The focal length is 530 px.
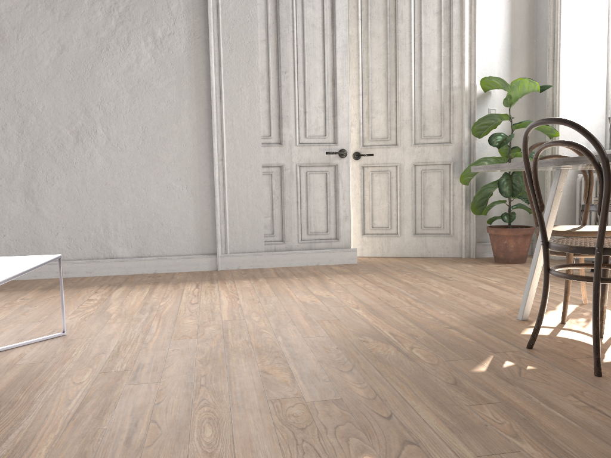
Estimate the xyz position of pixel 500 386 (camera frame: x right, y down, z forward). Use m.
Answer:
(0.66, 0.52, 1.79)

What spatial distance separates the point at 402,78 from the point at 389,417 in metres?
3.99

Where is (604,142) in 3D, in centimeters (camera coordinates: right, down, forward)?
(268, -81, 473)

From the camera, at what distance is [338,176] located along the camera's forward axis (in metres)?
4.71

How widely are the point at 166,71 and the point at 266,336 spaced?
2.80m

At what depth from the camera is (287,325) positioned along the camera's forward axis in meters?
2.65

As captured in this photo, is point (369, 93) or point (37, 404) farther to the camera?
point (369, 93)

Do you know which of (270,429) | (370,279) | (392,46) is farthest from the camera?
(392,46)

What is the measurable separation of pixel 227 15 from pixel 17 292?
8.91ft

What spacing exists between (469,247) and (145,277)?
2.93 metres

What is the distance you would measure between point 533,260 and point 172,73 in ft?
10.5

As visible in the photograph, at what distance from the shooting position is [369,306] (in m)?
3.03

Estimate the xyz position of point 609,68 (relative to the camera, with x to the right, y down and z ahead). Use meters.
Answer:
(2.67, -1.45, 4.65)

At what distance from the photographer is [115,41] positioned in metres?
4.28

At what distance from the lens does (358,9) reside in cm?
499

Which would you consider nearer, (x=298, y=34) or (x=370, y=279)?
(x=370, y=279)

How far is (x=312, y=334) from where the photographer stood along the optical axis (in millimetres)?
2486

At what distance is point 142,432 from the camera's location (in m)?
1.51

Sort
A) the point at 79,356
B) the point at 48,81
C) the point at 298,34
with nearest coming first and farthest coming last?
the point at 79,356, the point at 48,81, the point at 298,34

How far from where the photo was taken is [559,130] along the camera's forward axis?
4.64m

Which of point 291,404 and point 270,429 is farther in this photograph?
point 291,404

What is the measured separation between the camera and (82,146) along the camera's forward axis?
4294 millimetres

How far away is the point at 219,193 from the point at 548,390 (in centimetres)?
327
